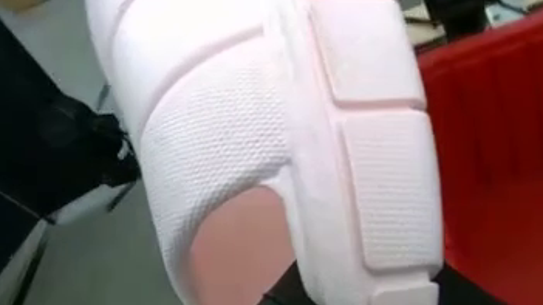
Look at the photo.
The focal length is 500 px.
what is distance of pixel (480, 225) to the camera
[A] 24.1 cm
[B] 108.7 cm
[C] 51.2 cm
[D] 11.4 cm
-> C
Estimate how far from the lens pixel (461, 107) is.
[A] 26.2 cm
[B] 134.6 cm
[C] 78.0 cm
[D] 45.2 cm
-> D
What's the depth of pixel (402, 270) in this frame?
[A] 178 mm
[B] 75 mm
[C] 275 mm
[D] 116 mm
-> B
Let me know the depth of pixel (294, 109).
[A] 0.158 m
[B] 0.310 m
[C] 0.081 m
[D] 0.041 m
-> C
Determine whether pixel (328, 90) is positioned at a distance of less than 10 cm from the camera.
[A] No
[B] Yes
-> B
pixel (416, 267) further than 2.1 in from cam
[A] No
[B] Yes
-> B
